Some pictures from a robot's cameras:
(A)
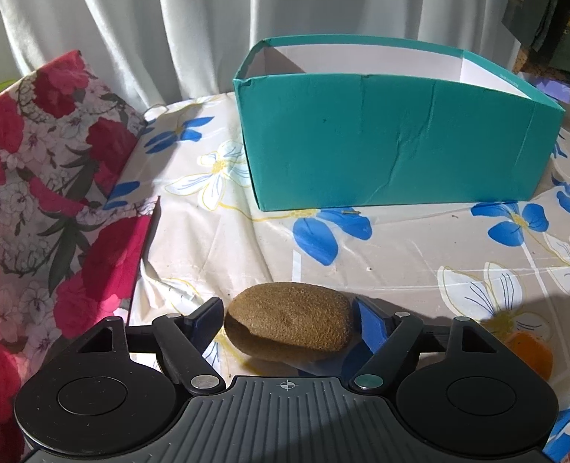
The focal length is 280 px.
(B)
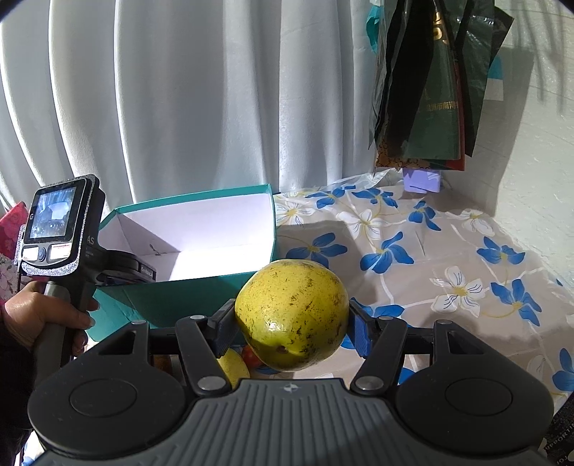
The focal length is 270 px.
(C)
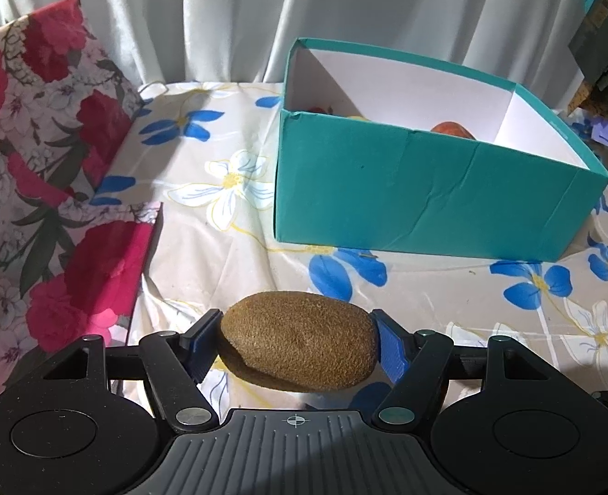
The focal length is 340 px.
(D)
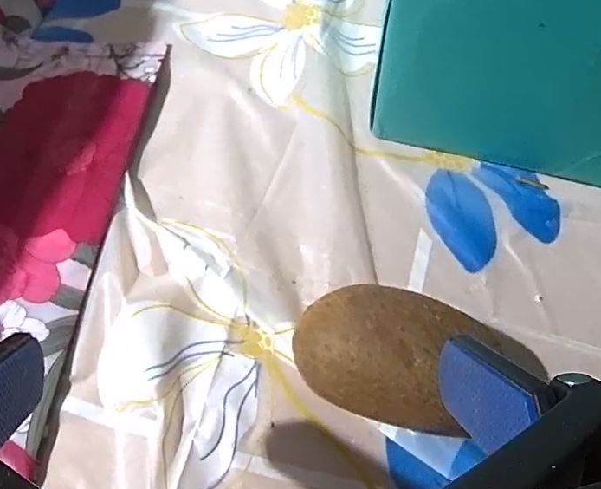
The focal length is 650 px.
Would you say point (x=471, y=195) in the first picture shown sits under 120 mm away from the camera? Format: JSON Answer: {"result": false}
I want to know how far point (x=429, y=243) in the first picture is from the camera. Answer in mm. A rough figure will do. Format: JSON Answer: {"result_mm": 190}
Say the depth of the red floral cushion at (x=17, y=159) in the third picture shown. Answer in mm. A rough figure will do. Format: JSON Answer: {"result_mm": 211}
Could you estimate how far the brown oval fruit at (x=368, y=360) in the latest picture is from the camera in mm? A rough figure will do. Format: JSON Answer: {"result_mm": 190}
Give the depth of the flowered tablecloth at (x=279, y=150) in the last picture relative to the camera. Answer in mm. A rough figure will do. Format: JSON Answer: {"result_mm": 271}
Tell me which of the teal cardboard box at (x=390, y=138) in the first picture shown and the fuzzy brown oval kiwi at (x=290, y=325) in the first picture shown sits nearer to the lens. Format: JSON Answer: {"result": "fuzzy brown oval kiwi"}
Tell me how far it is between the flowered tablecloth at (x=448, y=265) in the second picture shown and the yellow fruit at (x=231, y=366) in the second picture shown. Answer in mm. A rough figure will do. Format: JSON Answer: {"result_mm": 351}
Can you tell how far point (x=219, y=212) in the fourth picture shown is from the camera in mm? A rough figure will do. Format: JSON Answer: {"result_mm": 253}
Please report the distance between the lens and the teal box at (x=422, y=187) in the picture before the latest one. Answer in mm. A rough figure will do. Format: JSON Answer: {"result_mm": 223}
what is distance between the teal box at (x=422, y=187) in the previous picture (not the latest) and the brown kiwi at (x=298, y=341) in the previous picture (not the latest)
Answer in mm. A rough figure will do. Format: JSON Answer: {"result_mm": 152}
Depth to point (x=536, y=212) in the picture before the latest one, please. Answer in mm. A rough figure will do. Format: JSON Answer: {"result_mm": 236}
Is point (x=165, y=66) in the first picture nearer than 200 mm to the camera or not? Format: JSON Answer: {"result": false}
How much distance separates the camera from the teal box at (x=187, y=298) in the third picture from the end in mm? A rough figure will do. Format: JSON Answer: {"result_mm": 246}
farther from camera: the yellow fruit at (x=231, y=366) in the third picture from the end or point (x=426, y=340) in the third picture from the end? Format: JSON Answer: {"result": "yellow fruit at (x=231, y=366) in the third picture from the end"}
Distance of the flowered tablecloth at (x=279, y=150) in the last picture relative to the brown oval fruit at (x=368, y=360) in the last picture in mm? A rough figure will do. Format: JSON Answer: {"result_mm": 113}
